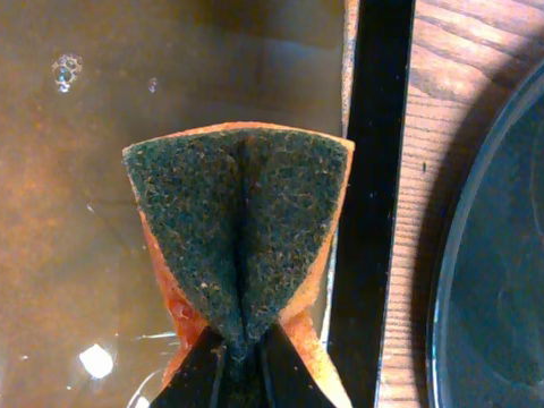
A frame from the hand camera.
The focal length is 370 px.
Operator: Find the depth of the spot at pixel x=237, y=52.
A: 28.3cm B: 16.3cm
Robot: B
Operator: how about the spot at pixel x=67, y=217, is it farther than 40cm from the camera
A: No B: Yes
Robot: A
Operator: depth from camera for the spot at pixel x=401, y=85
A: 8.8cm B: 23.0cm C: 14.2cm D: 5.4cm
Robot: C
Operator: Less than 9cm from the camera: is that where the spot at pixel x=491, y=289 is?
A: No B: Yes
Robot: A
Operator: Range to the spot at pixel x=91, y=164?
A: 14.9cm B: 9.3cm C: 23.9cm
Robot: A
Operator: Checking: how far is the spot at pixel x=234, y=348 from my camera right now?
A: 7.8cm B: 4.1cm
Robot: A
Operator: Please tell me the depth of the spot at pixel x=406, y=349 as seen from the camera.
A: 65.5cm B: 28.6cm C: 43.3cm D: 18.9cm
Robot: D
